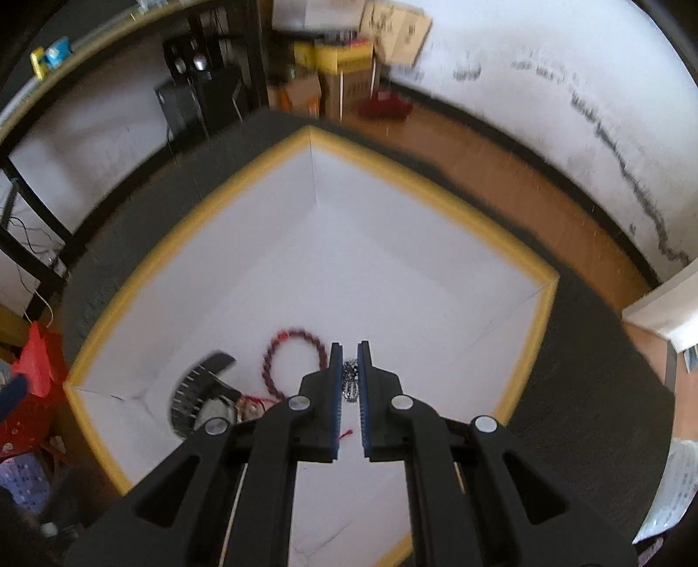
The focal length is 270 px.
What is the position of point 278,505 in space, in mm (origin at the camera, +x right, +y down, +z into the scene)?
(-15, 46, 40)

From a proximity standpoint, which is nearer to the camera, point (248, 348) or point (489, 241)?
point (489, 241)

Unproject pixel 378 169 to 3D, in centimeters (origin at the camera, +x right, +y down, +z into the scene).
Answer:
(2.2, -9.3, 19.9)

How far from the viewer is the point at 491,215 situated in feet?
1.07

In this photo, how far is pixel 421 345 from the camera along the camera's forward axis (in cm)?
24.2

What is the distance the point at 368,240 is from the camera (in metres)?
0.28

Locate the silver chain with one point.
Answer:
[349,380]

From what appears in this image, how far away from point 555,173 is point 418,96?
874 millimetres

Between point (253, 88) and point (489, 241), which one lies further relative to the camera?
point (253, 88)

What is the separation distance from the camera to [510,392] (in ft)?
0.43

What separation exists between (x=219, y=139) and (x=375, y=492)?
533mm

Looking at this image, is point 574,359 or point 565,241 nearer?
point 574,359

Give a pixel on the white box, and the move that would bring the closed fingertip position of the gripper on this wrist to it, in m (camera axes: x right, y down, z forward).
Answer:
(420,203), offset (0.054, -0.101, 0.069)

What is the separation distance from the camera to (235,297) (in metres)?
0.25

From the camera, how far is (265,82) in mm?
644

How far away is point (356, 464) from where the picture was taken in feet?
0.64

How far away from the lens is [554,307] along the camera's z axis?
0.883 ft

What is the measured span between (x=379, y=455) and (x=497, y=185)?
1.25m

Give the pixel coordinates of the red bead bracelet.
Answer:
(295, 362)

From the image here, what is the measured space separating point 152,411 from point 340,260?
25.9cm

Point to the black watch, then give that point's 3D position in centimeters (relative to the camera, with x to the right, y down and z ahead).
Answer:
(201, 397), at (-10.7, 8.0, 15.8)
